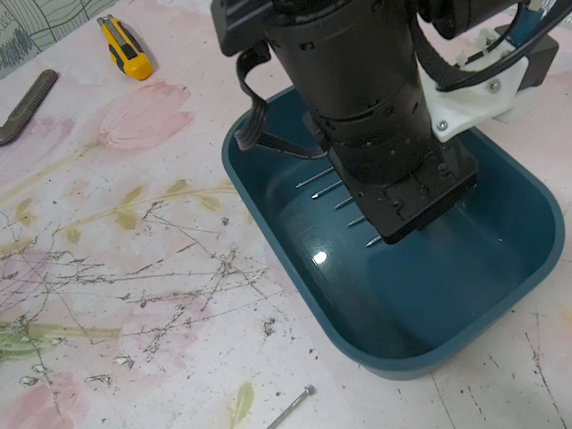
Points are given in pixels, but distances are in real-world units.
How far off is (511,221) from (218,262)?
24.1 centimetres

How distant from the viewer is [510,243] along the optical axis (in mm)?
271

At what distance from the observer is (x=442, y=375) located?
0.242 metres

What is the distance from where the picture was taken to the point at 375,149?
207 millimetres

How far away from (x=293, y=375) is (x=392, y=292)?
0.092m

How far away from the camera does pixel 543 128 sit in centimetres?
33.8

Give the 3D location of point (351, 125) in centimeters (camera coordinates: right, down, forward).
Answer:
(3.3, -4.0, 19.2)

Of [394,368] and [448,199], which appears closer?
[394,368]

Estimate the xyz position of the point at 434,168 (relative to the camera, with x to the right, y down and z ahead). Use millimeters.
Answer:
(88, -25, 221)

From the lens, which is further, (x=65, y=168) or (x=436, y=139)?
(x=65, y=168)

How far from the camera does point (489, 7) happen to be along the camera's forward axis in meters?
0.152

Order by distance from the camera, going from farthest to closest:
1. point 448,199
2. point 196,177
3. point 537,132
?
point 196,177, point 537,132, point 448,199

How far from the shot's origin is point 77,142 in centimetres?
50.5

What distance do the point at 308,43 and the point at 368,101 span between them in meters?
0.038

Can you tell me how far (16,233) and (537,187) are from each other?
46.5cm

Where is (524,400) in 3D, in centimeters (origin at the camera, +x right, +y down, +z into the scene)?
(15.2, 11.1, 21.8)

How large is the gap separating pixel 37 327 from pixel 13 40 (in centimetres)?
46.7

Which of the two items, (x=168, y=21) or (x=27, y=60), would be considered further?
(x=27, y=60)

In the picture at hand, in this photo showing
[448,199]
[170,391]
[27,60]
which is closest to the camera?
[448,199]

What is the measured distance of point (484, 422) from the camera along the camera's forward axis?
21.8 centimetres

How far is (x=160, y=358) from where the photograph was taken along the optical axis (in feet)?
1.034

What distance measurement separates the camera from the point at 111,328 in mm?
345

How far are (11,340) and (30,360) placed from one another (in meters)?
0.030
